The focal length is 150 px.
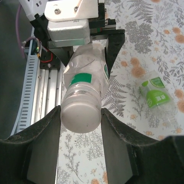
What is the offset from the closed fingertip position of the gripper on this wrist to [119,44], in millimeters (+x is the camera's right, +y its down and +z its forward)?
(48, -83, 57)

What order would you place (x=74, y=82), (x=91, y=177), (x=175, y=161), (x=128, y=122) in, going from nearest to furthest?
(x=175, y=161) < (x=74, y=82) < (x=91, y=177) < (x=128, y=122)

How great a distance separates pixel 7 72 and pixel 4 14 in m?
0.28

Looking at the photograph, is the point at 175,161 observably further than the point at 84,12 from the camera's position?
No

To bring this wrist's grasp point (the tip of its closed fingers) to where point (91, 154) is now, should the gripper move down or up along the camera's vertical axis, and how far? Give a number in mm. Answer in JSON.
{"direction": "down", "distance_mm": 155}

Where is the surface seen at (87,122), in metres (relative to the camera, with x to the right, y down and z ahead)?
(-0.005, 0.029, 0.144)

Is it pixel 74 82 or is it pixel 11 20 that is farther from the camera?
pixel 11 20

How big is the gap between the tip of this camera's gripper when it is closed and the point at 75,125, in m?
0.01

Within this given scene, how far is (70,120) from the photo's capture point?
142 mm

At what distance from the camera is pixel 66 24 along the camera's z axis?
145mm

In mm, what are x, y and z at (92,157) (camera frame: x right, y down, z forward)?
(1, 180, 416)

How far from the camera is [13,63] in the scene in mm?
519

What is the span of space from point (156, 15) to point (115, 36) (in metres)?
0.53

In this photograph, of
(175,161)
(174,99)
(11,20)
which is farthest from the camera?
(11,20)

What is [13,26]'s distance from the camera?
0.58 meters

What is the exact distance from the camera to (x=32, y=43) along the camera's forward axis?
552mm

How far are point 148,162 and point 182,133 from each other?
0.47 metres

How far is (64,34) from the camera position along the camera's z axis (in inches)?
5.89

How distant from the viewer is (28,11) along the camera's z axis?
38.0 centimetres

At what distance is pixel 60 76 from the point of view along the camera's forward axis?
50.3 centimetres

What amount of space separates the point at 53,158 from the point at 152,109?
1.387 ft

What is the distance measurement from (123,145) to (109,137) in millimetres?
36

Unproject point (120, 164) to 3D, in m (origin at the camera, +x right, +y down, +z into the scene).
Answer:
(0.013, 0.034, 0.072)

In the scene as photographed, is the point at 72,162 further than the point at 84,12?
Yes

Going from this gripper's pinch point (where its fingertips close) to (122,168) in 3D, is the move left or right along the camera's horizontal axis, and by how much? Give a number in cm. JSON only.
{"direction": "right", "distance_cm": 2.5}

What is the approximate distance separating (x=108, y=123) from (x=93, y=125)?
0.04 metres

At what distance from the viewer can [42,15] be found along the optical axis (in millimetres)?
393
